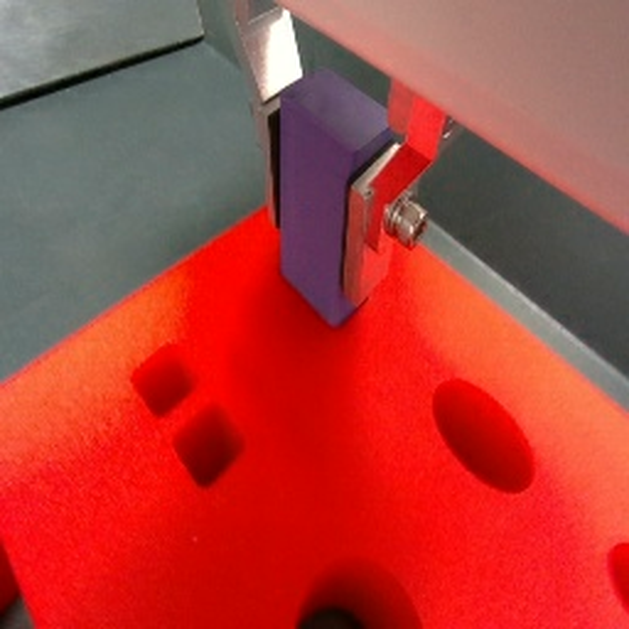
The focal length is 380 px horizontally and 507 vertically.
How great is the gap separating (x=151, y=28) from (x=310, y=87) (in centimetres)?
32.0

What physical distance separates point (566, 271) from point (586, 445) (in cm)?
11.8

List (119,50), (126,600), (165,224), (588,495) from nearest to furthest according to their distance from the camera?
(126,600) < (588,495) < (165,224) < (119,50)

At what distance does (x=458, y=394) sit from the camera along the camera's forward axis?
14.9cm

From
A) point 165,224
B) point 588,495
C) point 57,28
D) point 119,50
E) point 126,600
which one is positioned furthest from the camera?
point 119,50

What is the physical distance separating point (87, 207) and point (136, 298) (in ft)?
0.45

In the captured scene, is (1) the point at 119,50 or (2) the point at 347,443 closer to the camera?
(2) the point at 347,443

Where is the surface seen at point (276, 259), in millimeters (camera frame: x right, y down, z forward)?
(-14, -18, 171)

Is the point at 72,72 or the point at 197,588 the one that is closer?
the point at 197,588

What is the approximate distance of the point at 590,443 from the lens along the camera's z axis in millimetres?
138

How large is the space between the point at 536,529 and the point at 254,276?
12.3 centimetres

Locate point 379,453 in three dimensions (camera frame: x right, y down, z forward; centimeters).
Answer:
(2.4, 3.5, 12.9)

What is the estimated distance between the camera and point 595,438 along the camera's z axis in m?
0.14

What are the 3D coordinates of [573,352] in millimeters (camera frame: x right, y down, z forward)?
(158, 17, 225)

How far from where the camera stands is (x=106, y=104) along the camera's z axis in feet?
1.04

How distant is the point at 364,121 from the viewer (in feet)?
0.38

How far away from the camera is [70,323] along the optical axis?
20.5 centimetres

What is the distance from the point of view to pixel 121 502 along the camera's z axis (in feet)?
0.37

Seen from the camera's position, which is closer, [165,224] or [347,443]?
[347,443]

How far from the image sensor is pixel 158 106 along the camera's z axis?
0.32m

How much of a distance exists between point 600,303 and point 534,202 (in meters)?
0.06

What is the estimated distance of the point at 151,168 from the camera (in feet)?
0.92
